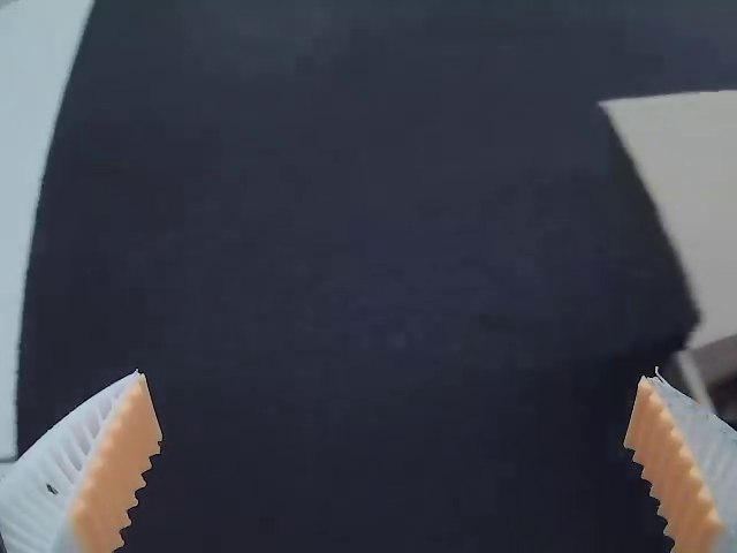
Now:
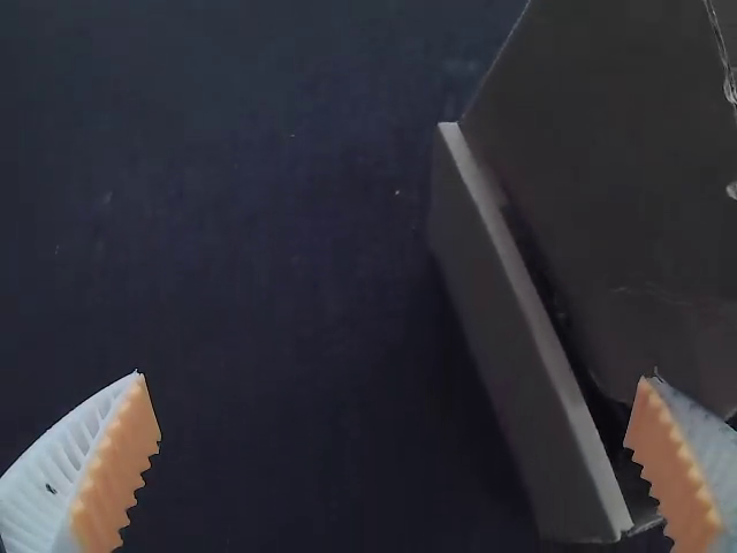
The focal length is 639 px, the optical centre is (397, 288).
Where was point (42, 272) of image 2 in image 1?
[348, 390]
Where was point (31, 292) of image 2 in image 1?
[336, 404]
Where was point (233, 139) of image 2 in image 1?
[519, 315]
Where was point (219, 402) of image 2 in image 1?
[501, 510]
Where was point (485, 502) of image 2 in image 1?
out of view
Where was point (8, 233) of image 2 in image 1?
[309, 349]
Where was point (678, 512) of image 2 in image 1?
on the gripper
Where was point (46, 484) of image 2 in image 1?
on the gripper
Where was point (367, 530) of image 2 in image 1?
out of view
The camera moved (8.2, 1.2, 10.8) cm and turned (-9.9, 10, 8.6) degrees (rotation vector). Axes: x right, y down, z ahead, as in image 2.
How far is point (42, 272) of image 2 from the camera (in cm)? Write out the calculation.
In image 1: (348, 390)
Lens distortion: too large to triangulate
Depth by eye ≈ 26.1 cm
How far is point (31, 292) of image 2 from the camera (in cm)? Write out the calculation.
In image 1: (336, 404)
Lens distortion: too large to triangulate
Depth by eye ≈ 25.7 cm
